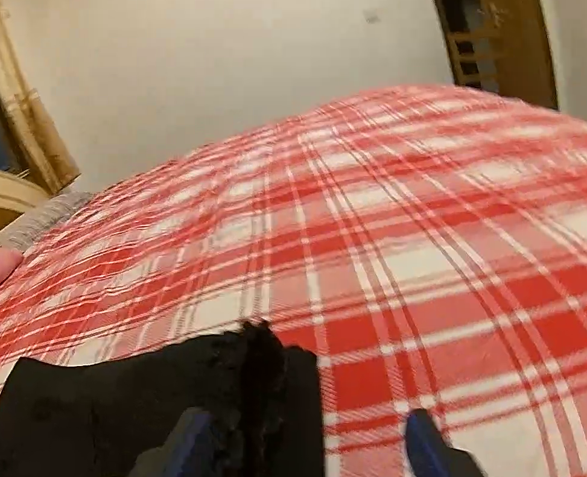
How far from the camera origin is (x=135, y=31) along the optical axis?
180.5 centimetres

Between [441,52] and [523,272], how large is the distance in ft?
7.999

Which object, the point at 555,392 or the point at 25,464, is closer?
the point at 555,392

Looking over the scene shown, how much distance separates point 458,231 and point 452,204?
63mm

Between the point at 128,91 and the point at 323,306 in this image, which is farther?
the point at 128,91

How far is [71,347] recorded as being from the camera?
359 mm

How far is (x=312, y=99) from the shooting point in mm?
2159

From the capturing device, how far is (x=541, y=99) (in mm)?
2060

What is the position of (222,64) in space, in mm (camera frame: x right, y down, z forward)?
(-409, -1046, 1997)

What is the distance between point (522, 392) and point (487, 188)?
0.273 m

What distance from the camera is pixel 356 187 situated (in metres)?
0.468

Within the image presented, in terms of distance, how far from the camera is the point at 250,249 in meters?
0.399

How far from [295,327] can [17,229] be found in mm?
1317

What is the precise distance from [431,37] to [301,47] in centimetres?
85.9

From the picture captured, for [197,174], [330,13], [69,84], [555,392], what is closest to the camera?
[555,392]

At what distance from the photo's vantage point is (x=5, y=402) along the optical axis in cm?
25.8

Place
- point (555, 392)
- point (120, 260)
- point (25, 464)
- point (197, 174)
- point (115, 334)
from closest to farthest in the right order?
point (555, 392) → point (25, 464) → point (115, 334) → point (120, 260) → point (197, 174)

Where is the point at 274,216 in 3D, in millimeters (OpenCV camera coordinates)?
(-23, -27, 459)

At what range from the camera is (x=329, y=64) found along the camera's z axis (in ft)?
6.910

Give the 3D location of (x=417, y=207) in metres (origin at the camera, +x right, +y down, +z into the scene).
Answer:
(0.127, -0.036, 0.372)

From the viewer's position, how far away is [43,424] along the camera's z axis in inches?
8.83

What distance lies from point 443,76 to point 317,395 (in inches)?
99.52

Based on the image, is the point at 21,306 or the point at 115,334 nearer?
the point at 115,334
